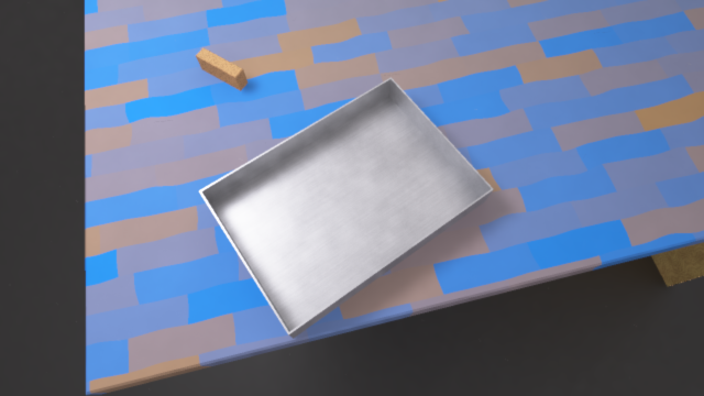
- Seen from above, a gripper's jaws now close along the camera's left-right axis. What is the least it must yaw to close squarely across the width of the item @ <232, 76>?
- roughly 57 degrees
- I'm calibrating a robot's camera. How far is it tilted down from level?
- roughly 67 degrees
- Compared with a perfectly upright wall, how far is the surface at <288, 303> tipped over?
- roughly 90 degrees
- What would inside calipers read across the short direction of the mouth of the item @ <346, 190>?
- roughly 15.5 cm
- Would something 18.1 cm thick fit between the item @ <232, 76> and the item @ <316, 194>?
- no
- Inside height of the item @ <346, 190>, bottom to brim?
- roughly 2.9 cm
